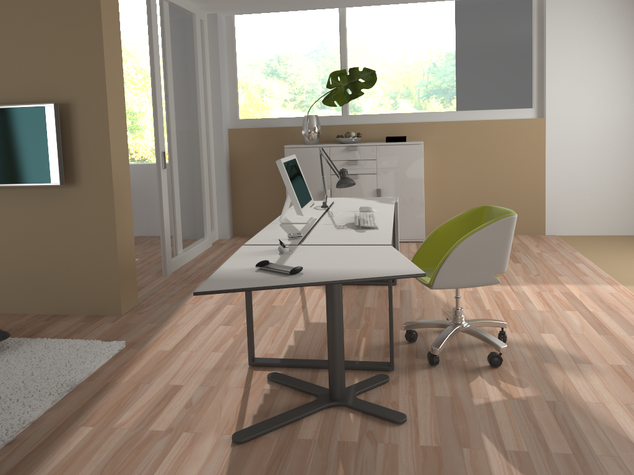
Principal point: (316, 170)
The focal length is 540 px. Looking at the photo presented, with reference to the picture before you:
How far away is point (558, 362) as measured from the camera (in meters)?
2.95

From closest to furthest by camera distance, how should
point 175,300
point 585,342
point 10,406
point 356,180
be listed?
point 10,406 < point 585,342 < point 175,300 < point 356,180

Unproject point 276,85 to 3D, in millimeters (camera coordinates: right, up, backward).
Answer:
(-484, 1017, -6501)

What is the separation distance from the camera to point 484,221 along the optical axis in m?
3.30

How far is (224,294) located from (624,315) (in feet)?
9.40

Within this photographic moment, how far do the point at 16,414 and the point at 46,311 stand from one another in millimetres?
1587

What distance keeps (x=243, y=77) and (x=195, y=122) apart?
1069 millimetres

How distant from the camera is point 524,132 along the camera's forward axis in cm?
601

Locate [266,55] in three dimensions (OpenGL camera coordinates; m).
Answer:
(-0.60, 1.37, -6.48)

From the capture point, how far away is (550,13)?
5860 mm

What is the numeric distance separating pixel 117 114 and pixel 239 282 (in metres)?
2.20

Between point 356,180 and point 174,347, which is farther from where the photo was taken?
point 356,180

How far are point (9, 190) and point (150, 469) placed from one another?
2630 millimetres

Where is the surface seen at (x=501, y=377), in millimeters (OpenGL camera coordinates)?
(952, -1069, -2806)

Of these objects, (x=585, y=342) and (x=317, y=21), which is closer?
(x=585, y=342)

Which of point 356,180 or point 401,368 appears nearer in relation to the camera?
point 401,368

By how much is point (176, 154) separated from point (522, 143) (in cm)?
371

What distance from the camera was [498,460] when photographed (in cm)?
213

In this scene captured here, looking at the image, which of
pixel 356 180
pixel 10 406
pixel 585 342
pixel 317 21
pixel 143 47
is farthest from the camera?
pixel 143 47

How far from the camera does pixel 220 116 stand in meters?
6.33

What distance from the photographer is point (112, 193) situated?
12.7ft

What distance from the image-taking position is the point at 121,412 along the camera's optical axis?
2.59 metres

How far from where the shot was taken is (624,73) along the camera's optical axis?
5800 mm
